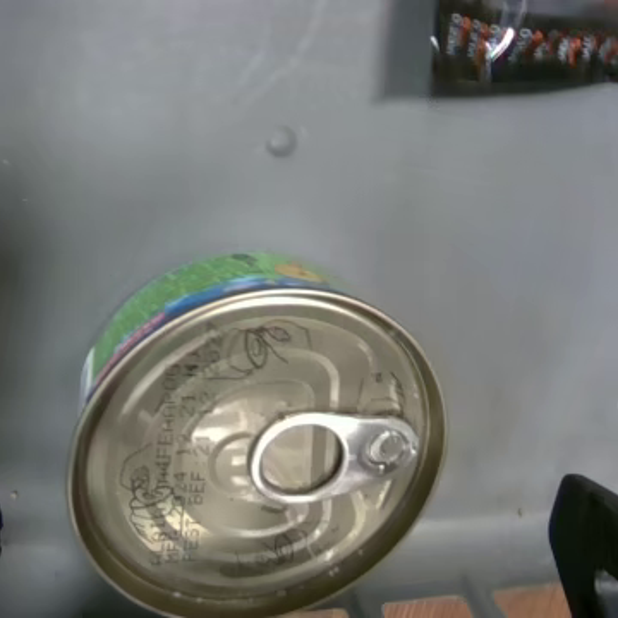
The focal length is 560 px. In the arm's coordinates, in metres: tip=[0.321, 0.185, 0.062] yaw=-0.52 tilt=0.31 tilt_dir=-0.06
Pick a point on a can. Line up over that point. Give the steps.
Can: pixel (261, 438)
Going straight down, the gripper lands at: (252, 463)
Error right in the image ~ 0.002 m
Error up in the image ~ 0.006 m
Image right, in the arm's axes = (cos(yaw), sin(yaw)) = (cos(-0.52), sin(-0.52)) = (0.868, -0.497)
Image up, in the arm's axes = (-sin(yaw), cos(yaw)) = (0.497, 0.868)
Move = error right * image right + error up * image up = 0.002 * (0.868, -0.497) + 0.006 * (0.497, 0.868) = (0.005, 0.004) m
Goal = tip + move = (0.321, 0.185) + (0.005, 0.004) = (0.326, 0.189) m
Distance to move = sqrt(0.005**2 + 0.004**2) = 0.006 m
Lined up before the move (within 0.02 m)? 0.006 < 0.02, so yes
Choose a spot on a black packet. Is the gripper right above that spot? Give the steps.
Black packet: pixel (505, 52)
Going straight down, the gripper lands at: (252, 463)
Error right in the image ~ 0.059 m
Error up in the image ~ 0.078 m
Image right, in the arm's axes = (cos(yaw), sin(yaw)) = (cos(-0.52), sin(-0.52)) = (0.868, -0.497)
Image up, in the arm's axes = (-sin(yaw), cos(yaw)) = (0.497, 0.868)
Move = error right * image right + error up * image up = 0.059 * (0.868, -0.497) + 0.078 * (0.497, 0.868) = (0.090, 0.038) m
Goal = tip + move = (0.321, 0.185) + (0.090, 0.038) = (0.411, 0.223) m
Distance to move = sqrt(0.090**2 + 0.038**2) = 0.098 m
Lined up (within 0.02 m)? 0.098 >= 0.02, so no
